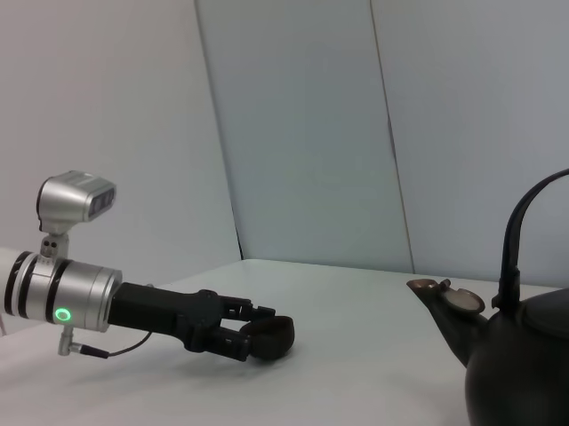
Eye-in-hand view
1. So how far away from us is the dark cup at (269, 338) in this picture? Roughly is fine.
49 cm
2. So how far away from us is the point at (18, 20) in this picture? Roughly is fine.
74 cm
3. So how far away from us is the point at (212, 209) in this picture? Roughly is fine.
95 cm
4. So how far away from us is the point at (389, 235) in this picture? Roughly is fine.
73 cm
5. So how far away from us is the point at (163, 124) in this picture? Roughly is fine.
89 cm
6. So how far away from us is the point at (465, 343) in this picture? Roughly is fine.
31 cm
